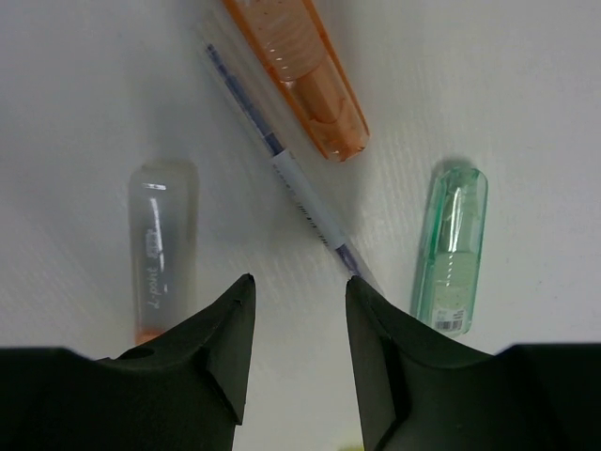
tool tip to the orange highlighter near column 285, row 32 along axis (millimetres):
50
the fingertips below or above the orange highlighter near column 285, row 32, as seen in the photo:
below
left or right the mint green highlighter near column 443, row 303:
right
